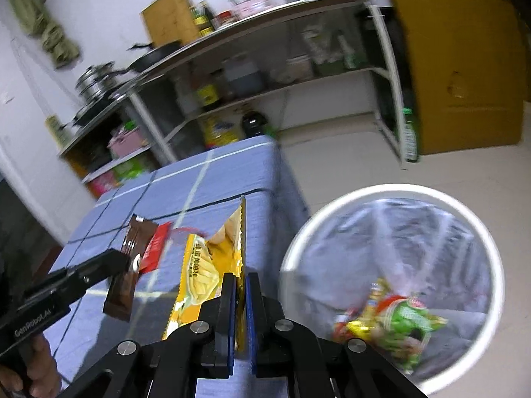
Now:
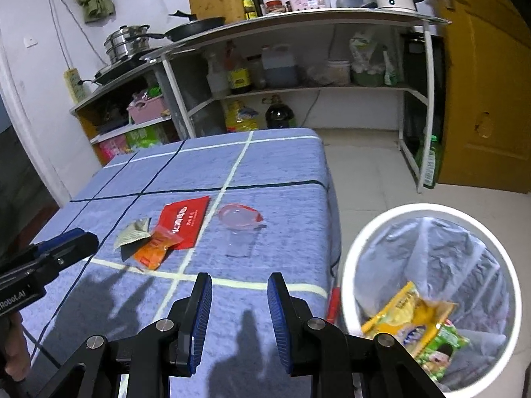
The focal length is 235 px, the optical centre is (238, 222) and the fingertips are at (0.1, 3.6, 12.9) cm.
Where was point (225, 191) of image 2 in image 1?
[184, 214]
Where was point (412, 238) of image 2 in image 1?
[368, 224]
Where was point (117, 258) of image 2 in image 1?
[105, 286]
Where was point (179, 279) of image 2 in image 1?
[147, 296]
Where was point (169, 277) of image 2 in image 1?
[141, 295]
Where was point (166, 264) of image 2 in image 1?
[138, 285]
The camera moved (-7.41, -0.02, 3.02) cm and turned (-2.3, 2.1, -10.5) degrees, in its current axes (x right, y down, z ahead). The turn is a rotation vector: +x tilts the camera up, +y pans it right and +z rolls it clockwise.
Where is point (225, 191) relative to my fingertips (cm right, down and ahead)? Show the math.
Match in image 1: (184, 214)
Lens distortion: small
Without the rotation = (184, 214) rotated by (2.3, -2.1, 10.5) degrees = (178, 194)
Shift in x = 178 - 225 = -47 px
Pixels from centre = 178 - 238 = -60 px
Depth = (focal length * move right - pixels from centre * move ahead) / shift = (235 * (-7.41) - (-60) * 3.02) / (-47) = (-1741.35 - (-181.2)) / (-47) = -1560.15 / (-47) = 33.2 cm
Right of the camera = (x - centre x) * depth / focal length = (225 - 238) * 33.2 / 235 = -1.8 cm
Down from the camera = (y - centre y) * depth / focal length = (191 - 222) * 33.2 / 235 = -4.4 cm
From the fingertips = (right, down, depth) - fingertips = (-1.8, -4.4, 33.2) - (0.1, 3.6, 12.9) = (-1.9, -8.0, 20.3) cm
Would closing now pinch that exact spot? no
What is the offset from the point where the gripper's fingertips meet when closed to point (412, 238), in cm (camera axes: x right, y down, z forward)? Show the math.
Match in image 1: (368, 224)
Lens distortion: too large to triangulate
Depth by eye ~ 25.1 cm
Right of the camera ~ 23.5 cm
Down from the camera ~ 2.2 cm
From the fingertips = (right, down, depth) - fingertips = (23.5, 2.2, 25.1) - (0.1, 3.6, 12.9) = (23.4, -1.4, 12.2) cm
Would closing now pinch that exact spot? no
